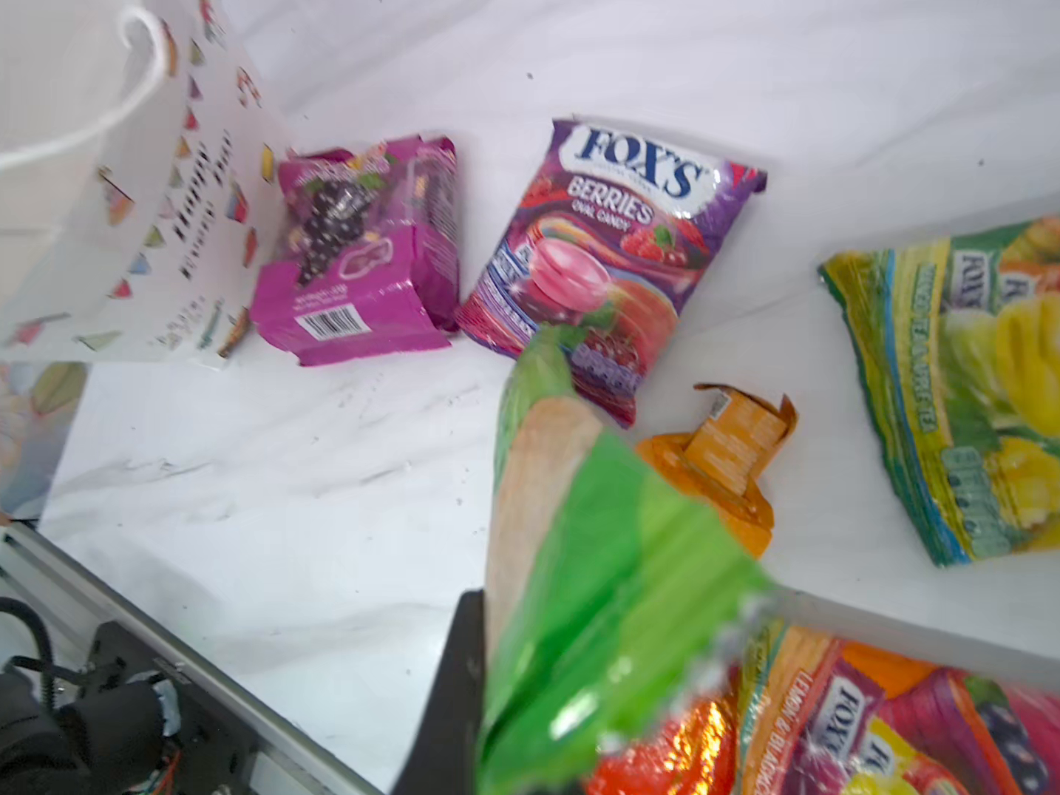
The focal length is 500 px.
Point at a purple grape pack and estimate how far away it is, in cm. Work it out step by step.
Pixel: (355, 293)
Endpoints: (350, 153), (356, 357)
Apparent size = √((356 − 350)² + (357 − 153)²) = 204 px
True size ≈ 13.8 cm
Distance from the camera = focal length × true size / apparent size = 500 × 13.8 / 204 = 33.8 cm
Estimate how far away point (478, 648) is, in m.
0.076
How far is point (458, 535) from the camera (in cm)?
31.2
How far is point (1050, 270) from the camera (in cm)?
19.7
